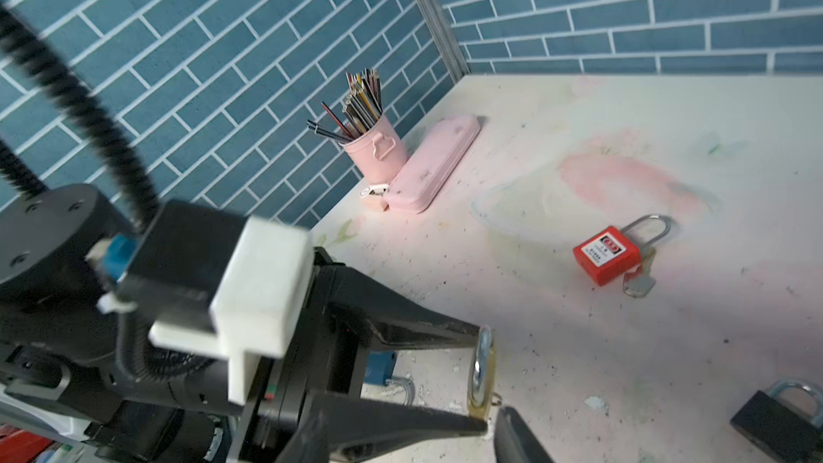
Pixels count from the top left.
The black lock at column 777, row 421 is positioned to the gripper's right.
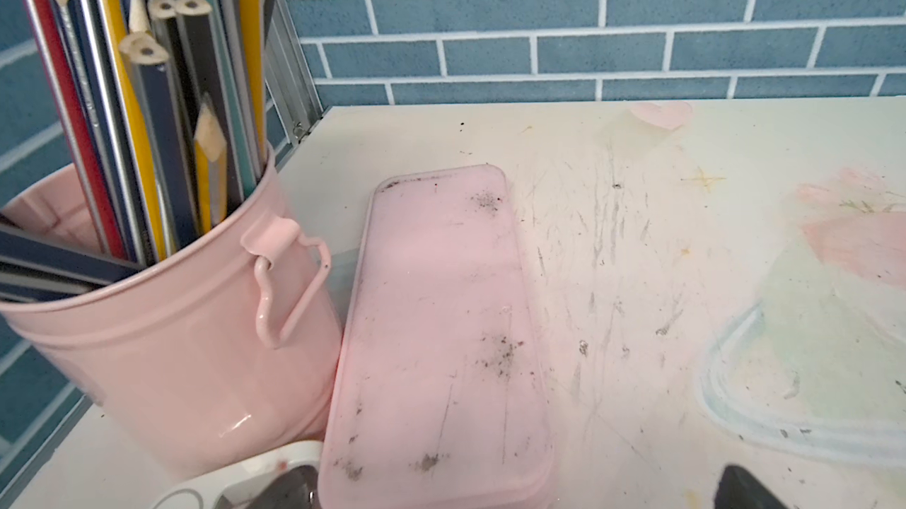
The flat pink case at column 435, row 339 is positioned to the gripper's left.
